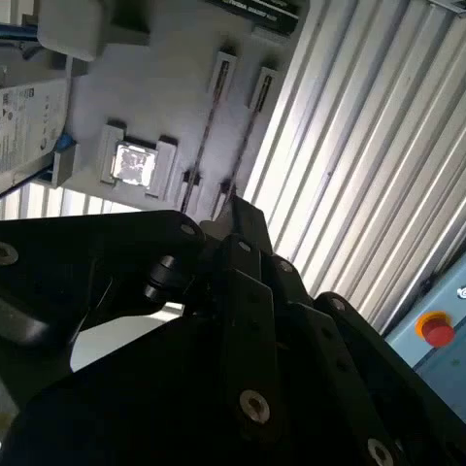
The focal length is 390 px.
(1) For a two-finger grasp, how wide is the red button, in centimetres?
Solution: Approximately 3.2 cm
